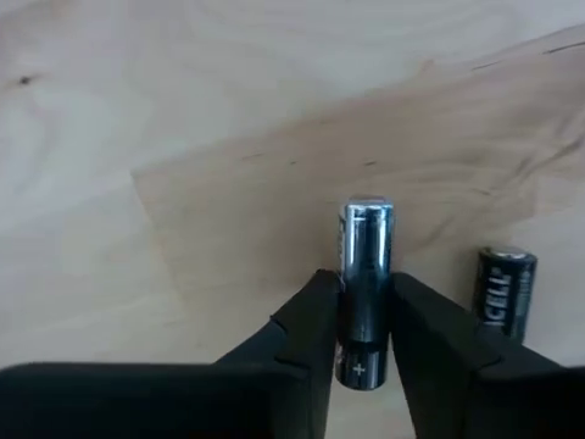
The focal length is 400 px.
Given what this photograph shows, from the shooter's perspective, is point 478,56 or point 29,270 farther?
point 29,270

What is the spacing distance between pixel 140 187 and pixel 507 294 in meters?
0.089

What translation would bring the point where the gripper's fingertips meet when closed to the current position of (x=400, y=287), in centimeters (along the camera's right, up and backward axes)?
(0.5, 0.4, 1.8)

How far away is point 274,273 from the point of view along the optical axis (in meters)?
0.098

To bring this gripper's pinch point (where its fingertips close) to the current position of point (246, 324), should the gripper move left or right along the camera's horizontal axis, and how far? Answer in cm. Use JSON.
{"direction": "left", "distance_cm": 3.2}

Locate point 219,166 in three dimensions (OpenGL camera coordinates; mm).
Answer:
(-16, 12, -93)

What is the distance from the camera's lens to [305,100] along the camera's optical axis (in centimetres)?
8.7

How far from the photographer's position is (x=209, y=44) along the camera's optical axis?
0.287 feet

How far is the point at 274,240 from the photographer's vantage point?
3.77 inches

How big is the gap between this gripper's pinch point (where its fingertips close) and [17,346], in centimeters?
9.5

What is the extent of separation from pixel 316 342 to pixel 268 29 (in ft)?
0.212

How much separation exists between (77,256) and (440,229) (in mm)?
89

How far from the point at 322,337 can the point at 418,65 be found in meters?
0.060

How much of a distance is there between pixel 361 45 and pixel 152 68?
0.046 meters

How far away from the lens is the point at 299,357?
0.201 ft

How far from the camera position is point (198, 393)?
0.036 metres

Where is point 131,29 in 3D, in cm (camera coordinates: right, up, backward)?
(-3.5, 4.1, -8.9)

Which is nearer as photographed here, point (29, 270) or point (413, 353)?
point (413, 353)

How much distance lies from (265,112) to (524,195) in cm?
6.2

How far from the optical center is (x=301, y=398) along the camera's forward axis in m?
0.051

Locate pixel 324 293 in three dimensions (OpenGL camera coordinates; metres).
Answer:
(0.007, -0.016, -0.087)

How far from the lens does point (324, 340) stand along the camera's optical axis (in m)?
0.071

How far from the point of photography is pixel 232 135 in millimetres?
91
